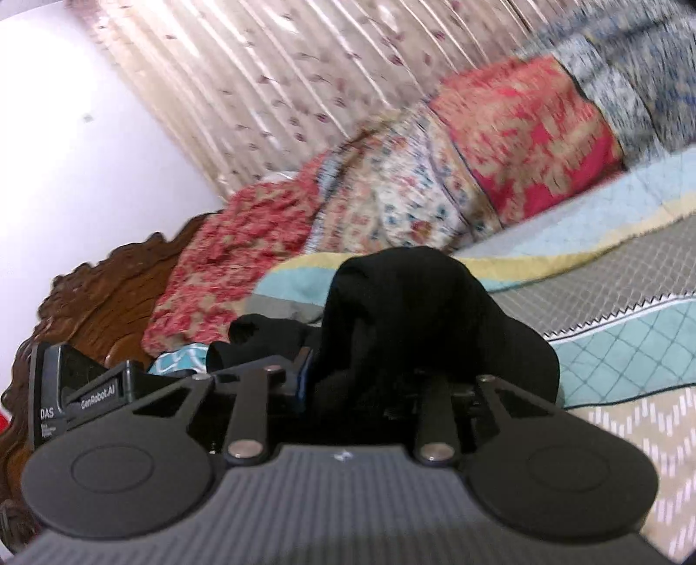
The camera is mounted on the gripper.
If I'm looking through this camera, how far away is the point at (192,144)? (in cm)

134.3

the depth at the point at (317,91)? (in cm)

103.3

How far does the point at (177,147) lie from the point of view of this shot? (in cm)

137.7

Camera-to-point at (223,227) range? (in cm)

113.3

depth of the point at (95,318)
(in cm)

91.2

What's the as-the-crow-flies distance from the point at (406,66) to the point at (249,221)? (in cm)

75.4

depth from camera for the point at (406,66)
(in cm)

88.6

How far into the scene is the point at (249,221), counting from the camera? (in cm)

107.4

